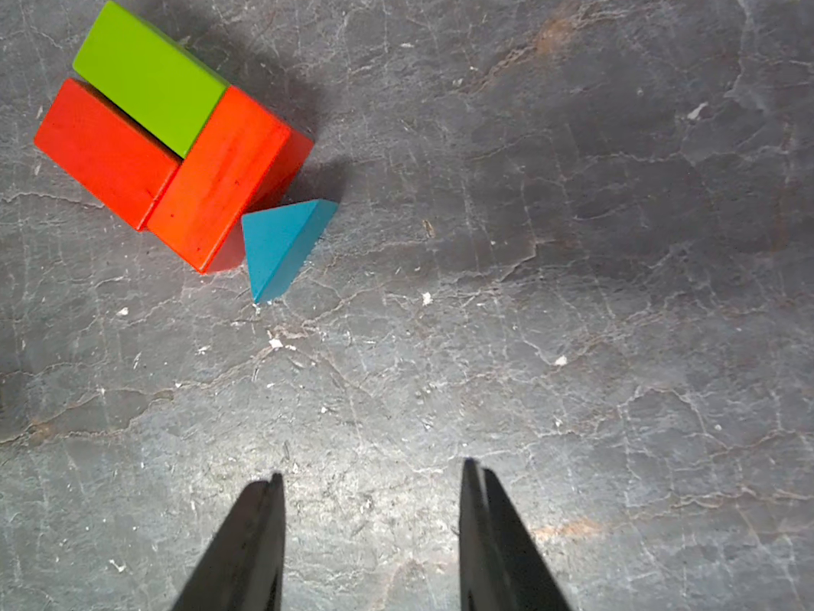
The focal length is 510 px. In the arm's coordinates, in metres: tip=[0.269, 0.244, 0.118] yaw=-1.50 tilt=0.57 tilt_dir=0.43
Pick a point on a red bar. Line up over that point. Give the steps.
Red bar: pixel (105, 151)
Spot straight below the gripper: (419, 389)
Gap right in the image ≈ -0.117 m
Gap up in the image ≈ 0.085 m
Image right, in the arm's axes = (cos(yaw), sin(yaw)) = (cos(-1.50), sin(-1.50)) = (0.071, -0.997)
Image up, in the arm's axes = (-sin(yaw), cos(yaw)) = (0.997, 0.071)
Move = gap right × image right + gap up × image up = -0.117 × (0.071, -0.997) + 0.085 × (0.997, 0.071) = (0.076, 0.123) m
Target = tip + move = (0.269, 0.244) + (0.076, 0.123) = (0.345, 0.367) m
Distance to move = √(0.076² + 0.123²) = 0.145 m
Already lined up (within 0.02 m)? 0.145 ≥ 0.02, so no
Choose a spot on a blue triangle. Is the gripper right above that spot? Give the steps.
Blue triangle: pixel (285, 246)
Spot straight below the gripper: (419, 389)
Gap right in the image ≈ -0.046 m
Gap up in the image ≈ 0.050 m
Image right, in the arm's axes = (cos(yaw), sin(yaw)) = (cos(-1.50), sin(-1.50)) = (0.071, -0.997)
Image up, in the arm's axes = (-sin(yaw), cos(yaw)) = (0.997, 0.071)
Move = gap right × image right + gap up × image up = -0.046 × (0.071, -0.997) + 0.050 × (0.997, 0.071) = (0.047, 0.049) m
Target = tip + move = (0.269, 0.244) + (0.047, 0.049) = (0.316, 0.293) m
Distance to move = √(0.047² + 0.049²) = 0.068 m
Lined up (within 0.02 m)? 0.068 ≥ 0.02, so no
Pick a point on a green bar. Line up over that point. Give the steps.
Green bar: pixel (148, 76)
Spot straight below the gripper: (419, 389)
Gap right in the image ≈ -0.099 m
Gap up in the image ≈ 0.110 m
Image right, in the arm's axes = (cos(yaw), sin(yaw)) = (cos(-1.50), sin(-1.50)) = (0.071, -0.997)
Image up, in the arm's axes = (-sin(yaw), cos(yaw)) = (0.997, 0.071)
Move = gap right × image right + gap up × image up = -0.099 × (0.071, -0.997) + 0.110 × (0.997, 0.071) = (0.103, 0.107) m
Target = tip + move = (0.269, 0.244) + (0.103, 0.107) = (0.372, 0.351) m
Distance to move = √(0.103² + 0.107²) = 0.149 m
Already lined up (within 0.02 m)? 0.149 ≥ 0.02, so no
